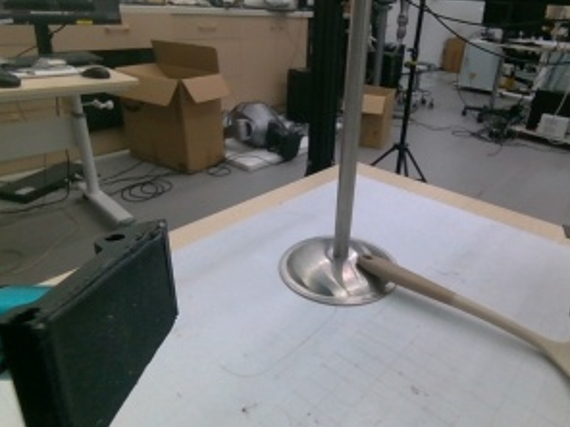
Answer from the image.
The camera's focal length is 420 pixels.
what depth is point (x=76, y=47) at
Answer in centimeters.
234.2 cm
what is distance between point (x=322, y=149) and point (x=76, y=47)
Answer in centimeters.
145.8 cm
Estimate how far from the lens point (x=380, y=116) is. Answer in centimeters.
283.8 cm
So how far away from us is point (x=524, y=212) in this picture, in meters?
2.147 m
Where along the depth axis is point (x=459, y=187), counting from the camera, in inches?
95.8 in
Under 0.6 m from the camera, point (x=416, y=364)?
Yes
